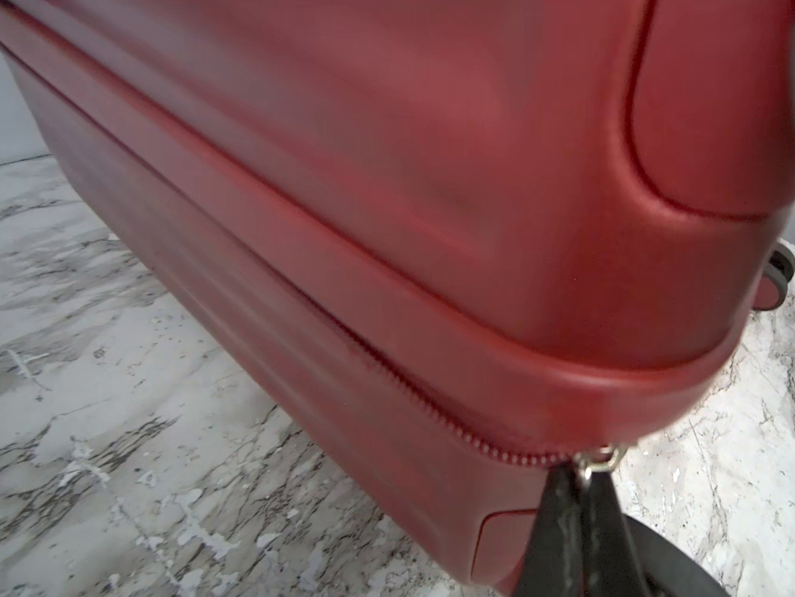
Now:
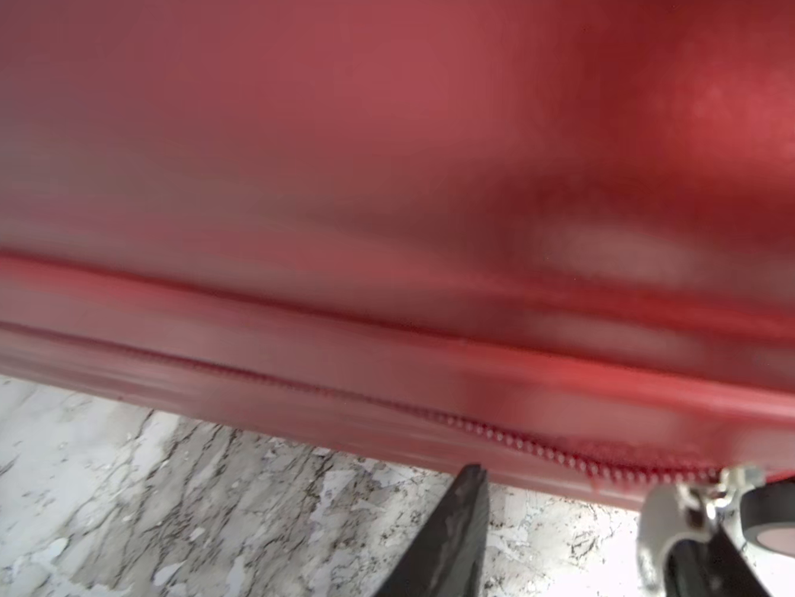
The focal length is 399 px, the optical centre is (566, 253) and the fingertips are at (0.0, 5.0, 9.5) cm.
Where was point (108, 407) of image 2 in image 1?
[247, 394]
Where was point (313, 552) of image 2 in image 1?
[375, 555]
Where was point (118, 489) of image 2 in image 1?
[243, 461]
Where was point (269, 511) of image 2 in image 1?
[348, 510]
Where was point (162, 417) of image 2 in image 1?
[281, 412]
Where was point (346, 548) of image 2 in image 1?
[400, 559]
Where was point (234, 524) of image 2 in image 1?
[320, 513]
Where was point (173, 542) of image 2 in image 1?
[275, 515]
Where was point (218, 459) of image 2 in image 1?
[317, 456]
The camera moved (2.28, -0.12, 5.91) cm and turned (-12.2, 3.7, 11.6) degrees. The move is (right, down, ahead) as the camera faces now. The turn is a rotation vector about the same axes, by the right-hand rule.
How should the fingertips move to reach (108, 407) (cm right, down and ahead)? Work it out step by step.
Match in image 1: (247, 394)
Lens distortion: small
Corrected for the turn = (247, 394) rotated by (12.2, -3.7, -11.6) degrees = (253, 371)
Parallax in x = 253 − 108 = 145 px
Pixels from centre = 253 − 566 = -313 px
Depth = (focal length × move right − pixels from centre × move ahead) ÷ parallax = (399 × 2.28 − (-313) × 5.91) ÷ 145 = (909.72 − (-1849.83)) ÷ 145 = 2759.55 ÷ 145 = 19.0 cm
Right of the camera ≈ -21.9 cm
Down from the camera ≈ 6.9 cm
From the fingertips = (right, down, depth) − fingertips = (-21.9, 6.9, 19.0) − (0.0, 5.0, 9.5) = (-21.9, 1.9, 9.5) cm
Between the fingers? no
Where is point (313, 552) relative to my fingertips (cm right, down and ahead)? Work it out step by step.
Match in image 1: (375, 555)
Lens distortion: small
Corrected for the turn = (375, 555) rotated by (12.2, -3.7, -11.6) degrees = (421, 474)
Parallax in x = 421 − 313 = 108 px
Pixels from centre = 421 − 566 = -145 px
Depth = (focal length × move right − pixels from centre × move ahead) ÷ parallax = (399 × 2.28 − (-145) × 5.91) ÷ 108 = (909.72 − (-856.95)) ÷ 108 = 1766.67 ÷ 108 = 16.4 cm
Right of the camera ≈ -10.5 cm
Down from the camera ≈ 11.6 cm
From the fingertips = (right, down, depth) − fingertips = (-10.5, 11.6, 16.4) − (0.0, 5.0, 9.5) = (-10.5, 6.6, 6.9) cm
Between the fingers? no
